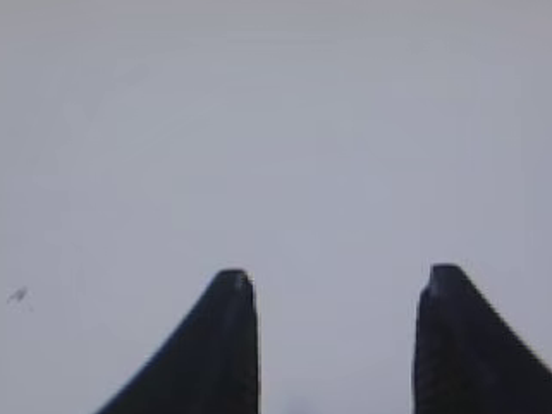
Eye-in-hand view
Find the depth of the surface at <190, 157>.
That's 405 millimetres.
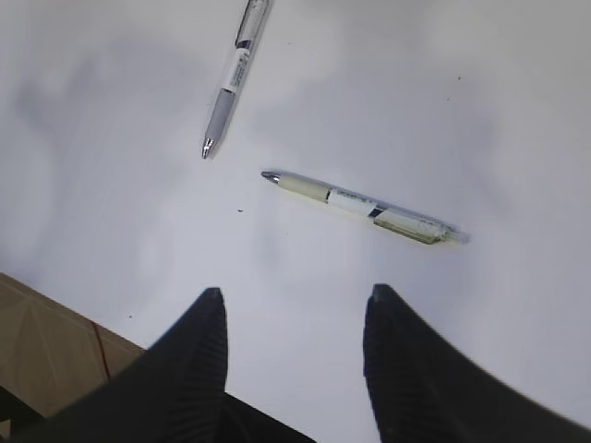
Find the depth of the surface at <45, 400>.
That's 414 millimetres.
